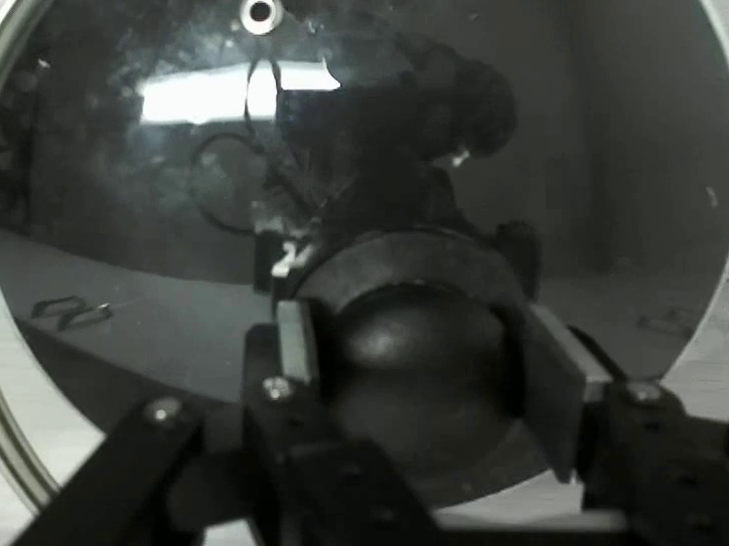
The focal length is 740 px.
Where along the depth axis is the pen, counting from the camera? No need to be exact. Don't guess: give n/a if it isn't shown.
n/a
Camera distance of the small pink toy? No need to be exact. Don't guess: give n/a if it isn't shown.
n/a
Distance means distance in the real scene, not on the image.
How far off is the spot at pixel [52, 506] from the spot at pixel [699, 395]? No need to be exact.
roughly 36 cm
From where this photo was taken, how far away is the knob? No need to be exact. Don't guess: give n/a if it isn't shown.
roughly 16 cm
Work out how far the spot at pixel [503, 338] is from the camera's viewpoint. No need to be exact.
roughly 16 cm
